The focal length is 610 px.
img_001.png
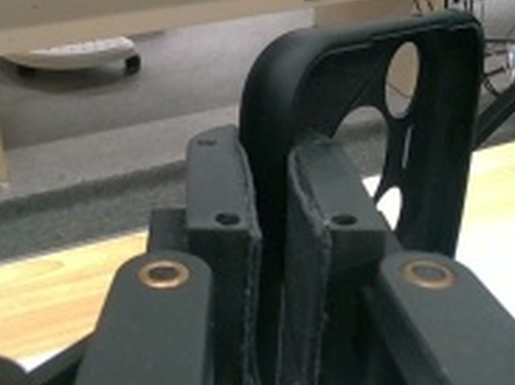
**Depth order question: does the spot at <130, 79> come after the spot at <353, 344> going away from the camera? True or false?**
True

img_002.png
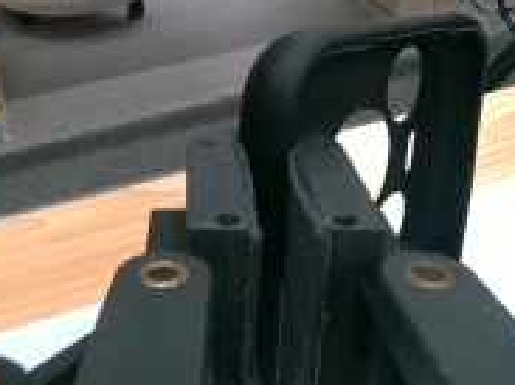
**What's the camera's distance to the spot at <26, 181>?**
4.2 ft

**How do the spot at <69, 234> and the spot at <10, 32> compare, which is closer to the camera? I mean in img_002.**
The spot at <69, 234>

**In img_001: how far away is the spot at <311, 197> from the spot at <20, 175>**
4.9 ft

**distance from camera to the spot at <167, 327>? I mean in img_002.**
0.2 ft

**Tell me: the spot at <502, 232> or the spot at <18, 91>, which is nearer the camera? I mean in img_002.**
The spot at <502, 232>

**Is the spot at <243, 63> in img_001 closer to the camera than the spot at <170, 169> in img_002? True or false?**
False

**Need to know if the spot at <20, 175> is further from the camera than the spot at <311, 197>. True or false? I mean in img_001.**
True

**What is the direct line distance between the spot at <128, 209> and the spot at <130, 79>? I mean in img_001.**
2.0 ft

